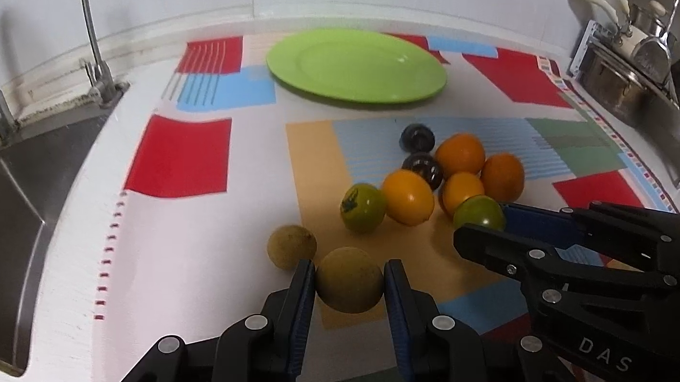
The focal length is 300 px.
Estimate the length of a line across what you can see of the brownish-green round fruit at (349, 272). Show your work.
Actual span ~ 2.5 cm
Endpoints: (349, 247), (349, 313)
Span in the image = 313 - 247 = 66 px
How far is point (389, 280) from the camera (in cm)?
10.2
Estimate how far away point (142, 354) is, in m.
0.111
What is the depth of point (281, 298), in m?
0.091
